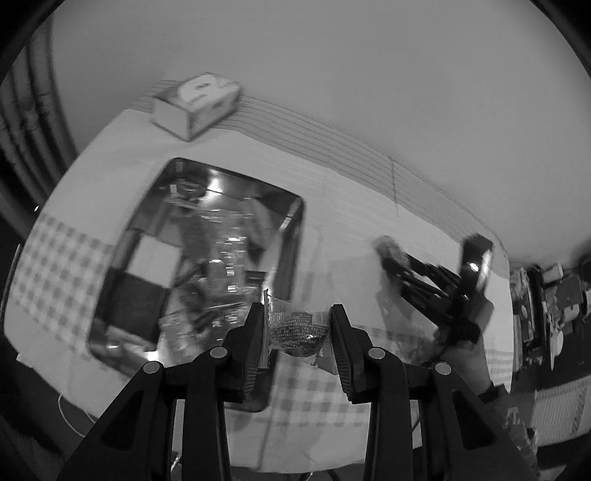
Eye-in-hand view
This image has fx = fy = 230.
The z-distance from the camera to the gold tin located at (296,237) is twenty-five centimetres.
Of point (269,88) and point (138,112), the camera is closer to point (138,112).
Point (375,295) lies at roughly thirty-one centimetres from the camera.
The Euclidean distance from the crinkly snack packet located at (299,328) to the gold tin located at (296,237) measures fifteen centimetres.
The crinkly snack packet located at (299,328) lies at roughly eleven centimetres from the camera.
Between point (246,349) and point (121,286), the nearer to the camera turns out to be point (246,349).
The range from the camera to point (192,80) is twenty-eight centimetres.
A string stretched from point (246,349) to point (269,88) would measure forty-nine centimetres.
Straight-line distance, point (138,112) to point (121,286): thirty-four centimetres.
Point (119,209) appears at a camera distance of twenty-three centimetres.
